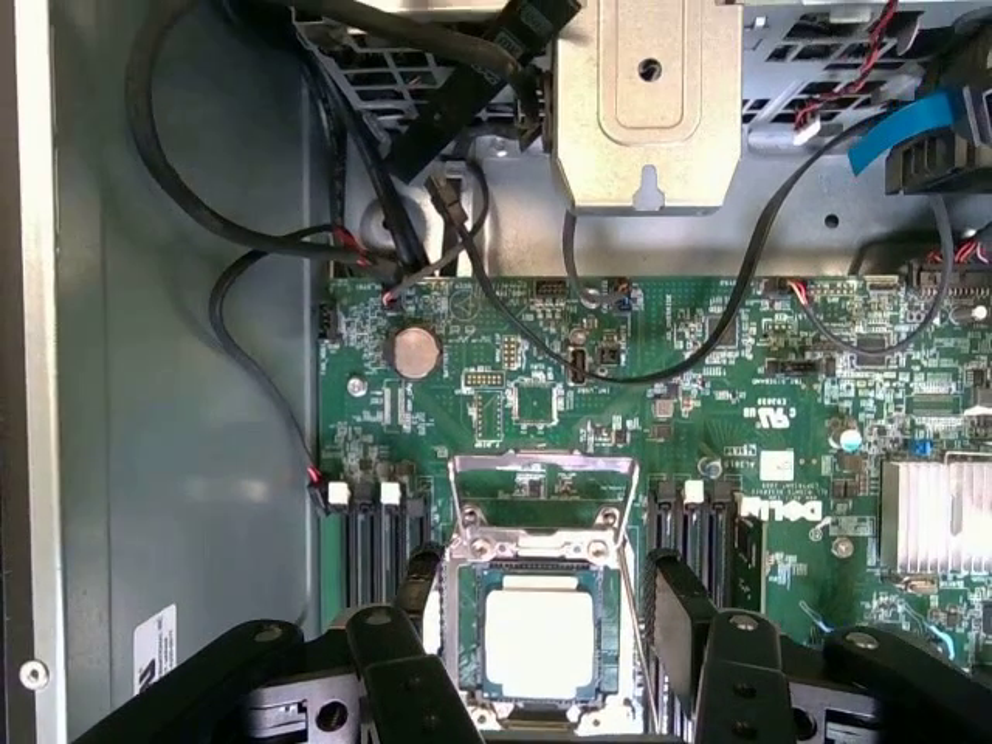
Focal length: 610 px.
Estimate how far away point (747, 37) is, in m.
0.176
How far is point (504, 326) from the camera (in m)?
0.246
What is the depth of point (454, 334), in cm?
24.7
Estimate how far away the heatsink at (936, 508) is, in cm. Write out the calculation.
Actual size ≈ 4.3 cm
Endpoints: (936, 462), (936, 572)
Size in the image = 572 − 462 = 110 px
Depth = focal length × actual size ÷ size in the image = 610 × 4.3 ÷ 110 = 23.8 cm
